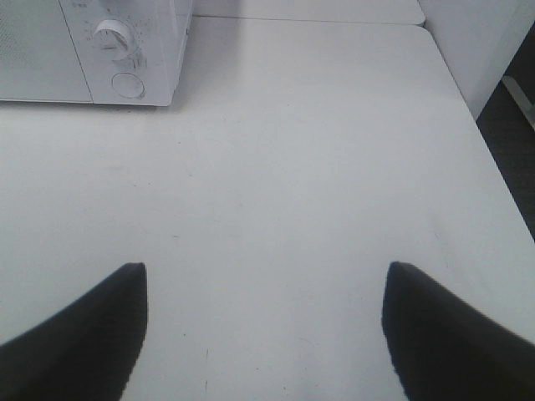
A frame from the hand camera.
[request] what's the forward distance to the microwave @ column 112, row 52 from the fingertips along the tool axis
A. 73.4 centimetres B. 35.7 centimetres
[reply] B
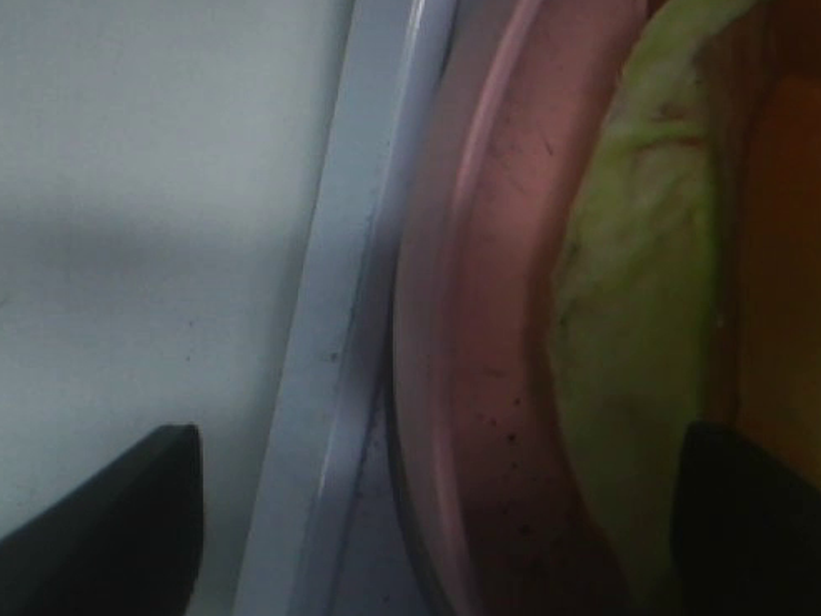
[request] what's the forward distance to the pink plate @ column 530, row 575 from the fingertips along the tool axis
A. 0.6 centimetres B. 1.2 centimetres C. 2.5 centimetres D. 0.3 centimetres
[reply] C
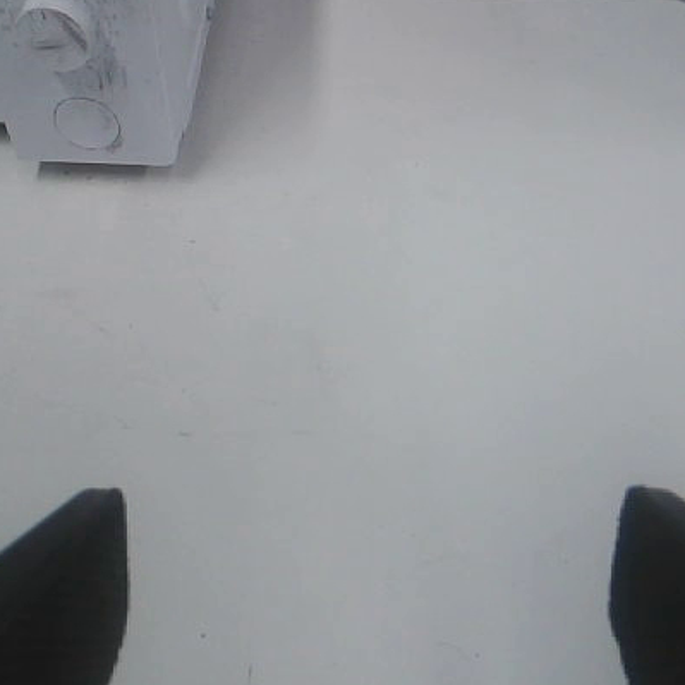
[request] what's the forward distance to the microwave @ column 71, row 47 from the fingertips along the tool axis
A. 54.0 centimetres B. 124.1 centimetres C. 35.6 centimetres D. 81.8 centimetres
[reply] C
